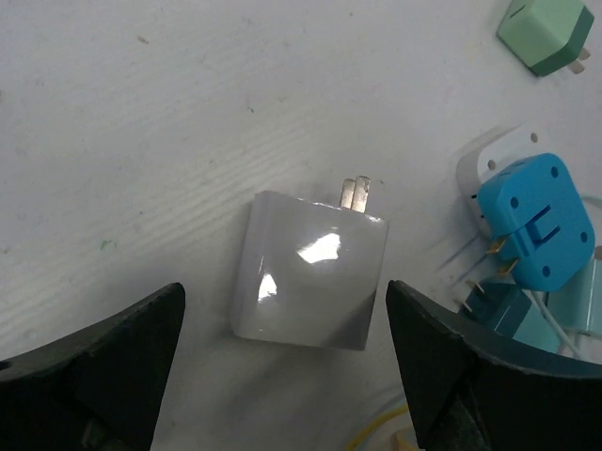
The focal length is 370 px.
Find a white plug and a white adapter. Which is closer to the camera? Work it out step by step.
White plug: pixel (315, 268), depth ≈ 14.5 cm
White adapter: pixel (489, 160), depth ≈ 19.9 cm
Compare the depths: 14.5 < 19.9
Answer: white plug
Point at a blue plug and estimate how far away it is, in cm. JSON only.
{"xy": [536, 221], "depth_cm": 18.5}
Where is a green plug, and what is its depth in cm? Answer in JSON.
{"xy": [546, 32], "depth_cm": 21.5}
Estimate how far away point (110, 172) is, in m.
0.148
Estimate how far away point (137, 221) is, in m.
0.150
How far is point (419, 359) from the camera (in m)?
0.112
